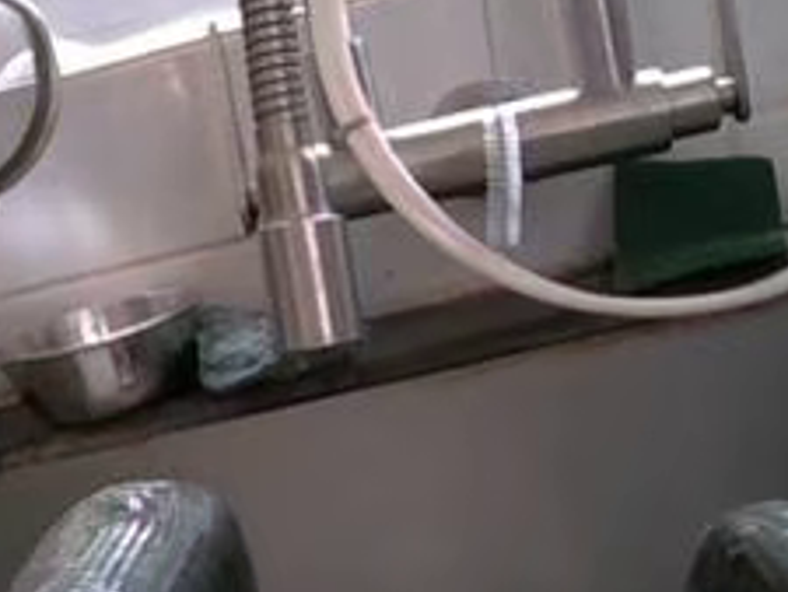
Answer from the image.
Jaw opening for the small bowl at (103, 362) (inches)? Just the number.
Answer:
2.7
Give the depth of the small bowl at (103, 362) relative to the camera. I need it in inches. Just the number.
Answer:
20.4
